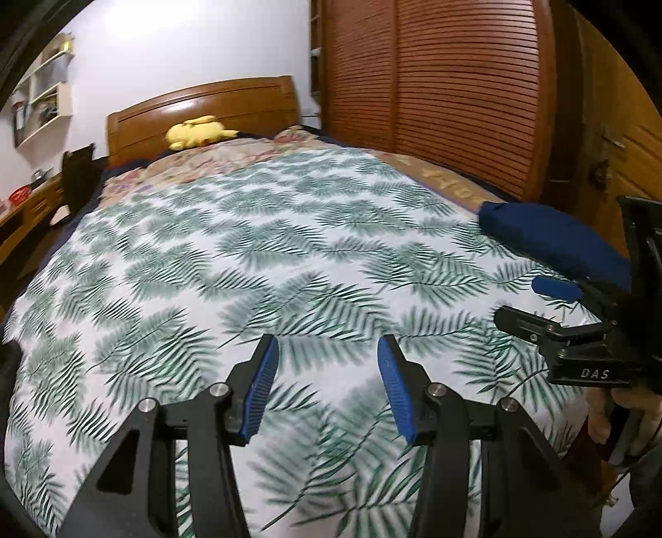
[request] From the viewpoint of this shot, is the spot at 334,136 under 2.5 m away? Return a boolean.
[reply] true
[request] From the viewpoint of this shot, is the spot at 415,456 under 0.07 m away? Return a boolean.
[reply] false
[request] From the viewpoint of this shot, is the spot at 199,75 under 0.52 m away? Return a boolean.
[reply] false
[request] From the viewpoint of this shot, is the spot at 324,323 under 0.1 m away? Return a boolean.
[reply] false
[request] From the viewpoint of this shot, is the spot at 339,348 under 0.17 m away? Return a boolean.
[reply] false
[request] From the viewpoint of this shot, is the spot at 379,232 under 0.3 m away? Return a boolean.
[reply] false
